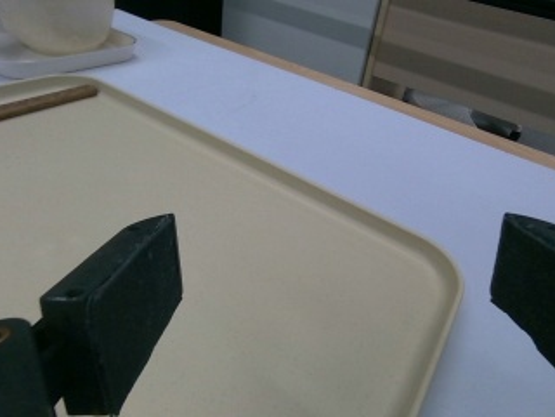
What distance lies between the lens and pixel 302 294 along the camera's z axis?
19.6cm

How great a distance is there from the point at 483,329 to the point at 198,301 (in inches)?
5.85

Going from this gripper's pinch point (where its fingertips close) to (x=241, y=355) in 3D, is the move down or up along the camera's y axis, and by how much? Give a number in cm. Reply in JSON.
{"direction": "down", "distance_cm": 5.6}

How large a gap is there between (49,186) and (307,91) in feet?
0.939

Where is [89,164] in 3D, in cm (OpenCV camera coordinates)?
(-12.9, -3.1, 26.8)

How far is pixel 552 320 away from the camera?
0.247 ft

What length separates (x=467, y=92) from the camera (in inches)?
50.18

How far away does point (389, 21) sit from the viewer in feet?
4.335

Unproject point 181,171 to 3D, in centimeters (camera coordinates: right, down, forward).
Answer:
(-6.8, -2.6, 27.3)

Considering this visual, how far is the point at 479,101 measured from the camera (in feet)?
4.151

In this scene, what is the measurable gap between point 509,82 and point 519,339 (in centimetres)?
127.6

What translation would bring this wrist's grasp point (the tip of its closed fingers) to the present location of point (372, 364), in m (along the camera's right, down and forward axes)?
(0.026, 0.062, 0.056)

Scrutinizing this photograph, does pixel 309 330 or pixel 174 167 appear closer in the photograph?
pixel 309 330

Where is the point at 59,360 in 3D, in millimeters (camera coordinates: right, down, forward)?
(-36, 25, 64)

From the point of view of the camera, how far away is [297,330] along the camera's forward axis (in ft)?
0.587

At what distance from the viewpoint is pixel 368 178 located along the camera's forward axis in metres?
0.298

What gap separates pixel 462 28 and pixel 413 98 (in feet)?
2.107

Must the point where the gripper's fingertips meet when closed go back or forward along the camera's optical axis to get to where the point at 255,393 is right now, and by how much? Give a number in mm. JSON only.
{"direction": "forward", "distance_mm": 43}

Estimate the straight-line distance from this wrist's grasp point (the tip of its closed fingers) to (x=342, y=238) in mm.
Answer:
125

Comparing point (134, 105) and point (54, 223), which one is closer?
point (54, 223)

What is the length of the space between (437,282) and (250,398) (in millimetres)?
122

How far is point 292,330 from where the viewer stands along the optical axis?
17.9 centimetres

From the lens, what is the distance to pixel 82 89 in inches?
13.63

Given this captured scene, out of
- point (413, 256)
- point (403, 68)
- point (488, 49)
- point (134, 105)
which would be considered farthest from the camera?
point (403, 68)

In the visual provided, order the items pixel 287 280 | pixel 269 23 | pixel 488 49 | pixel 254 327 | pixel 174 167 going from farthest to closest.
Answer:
pixel 269 23 > pixel 488 49 > pixel 174 167 > pixel 287 280 > pixel 254 327

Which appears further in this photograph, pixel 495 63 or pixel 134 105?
pixel 495 63

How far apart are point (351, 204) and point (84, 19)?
338mm
